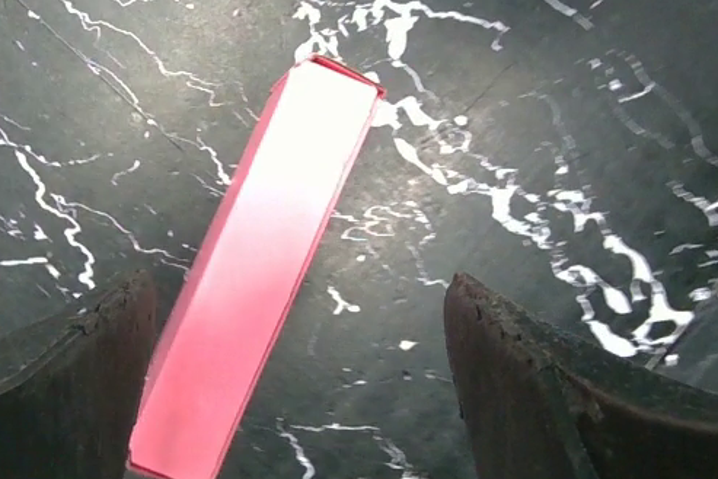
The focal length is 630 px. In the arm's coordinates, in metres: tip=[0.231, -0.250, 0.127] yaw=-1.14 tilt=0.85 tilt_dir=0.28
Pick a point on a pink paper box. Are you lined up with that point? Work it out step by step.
Pink paper box: at (239, 291)
Spot straight below the gripper: (280, 261)
Offset right in the image ≈ -0.011 m
Offset up in the image ≈ -0.008 m
Image right, in the arm's axes = (cos(yaw), sin(yaw)) = (cos(-1.14), sin(-1.14)) = (0.418, -0.909)
Image up, in the arm's axes = (-sin(yaw), cos(yaw)) = (0.909, 0.418)
Move = offset right × image right + offset up × image up = -0.011 × (0.418, -0.909) + (-0.008) × (0.909, 0.418) = (-0.012, 0.007) m
Target = tip + move = (0.231, -0.250) + (-0.012, 0.007) = (0.219, -0.243) m
Distance to move = √((-0.012)² + 0.007²) = 0.014 m
Lined up (within 0.02 m)? 0.014 < 0.02, so yes
